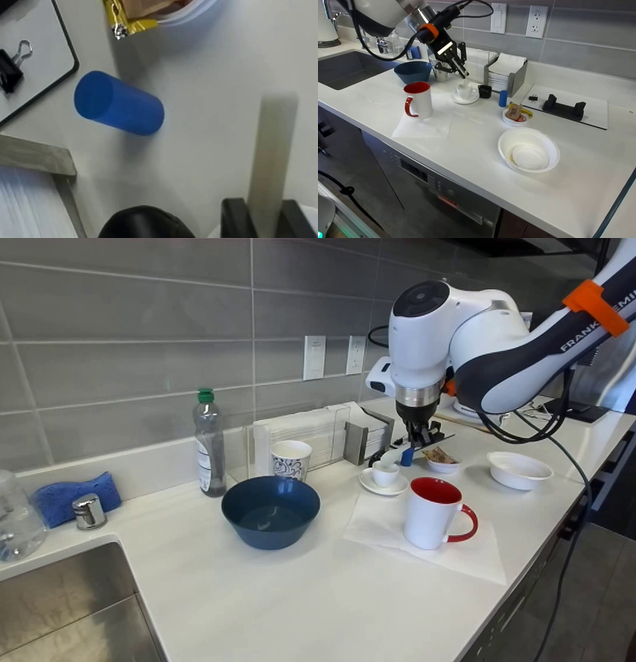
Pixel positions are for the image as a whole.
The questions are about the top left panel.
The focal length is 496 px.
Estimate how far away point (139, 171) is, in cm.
35.2
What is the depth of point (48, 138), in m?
0.393
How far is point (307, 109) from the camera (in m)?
0.298
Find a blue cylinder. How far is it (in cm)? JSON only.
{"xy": [120, 103], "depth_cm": 29.9}
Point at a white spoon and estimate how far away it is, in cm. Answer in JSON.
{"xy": [271, 160], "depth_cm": 16.1}
